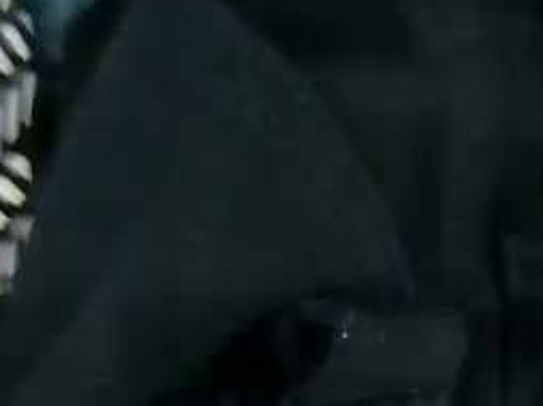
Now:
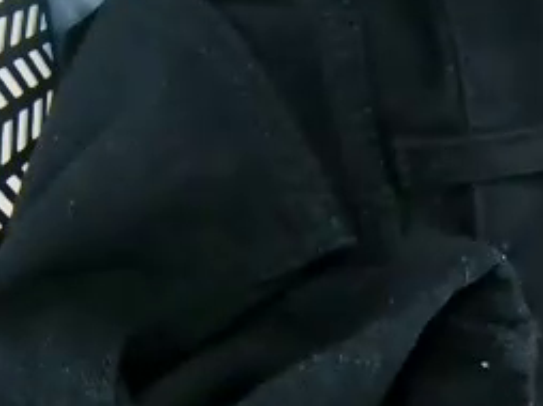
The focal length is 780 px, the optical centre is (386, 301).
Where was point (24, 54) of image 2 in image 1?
out of view
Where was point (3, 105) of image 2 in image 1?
out of view
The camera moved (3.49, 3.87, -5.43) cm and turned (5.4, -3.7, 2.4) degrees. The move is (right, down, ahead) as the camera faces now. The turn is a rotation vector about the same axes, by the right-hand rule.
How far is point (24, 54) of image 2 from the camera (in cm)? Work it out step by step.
Match in image 1: out of view, so can't triangulate
Depth ≈ 24.9 cm
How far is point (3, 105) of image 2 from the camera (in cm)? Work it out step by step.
Match in image 1: out of view, so can't triangulate
Depth ≈ 23.7 cm
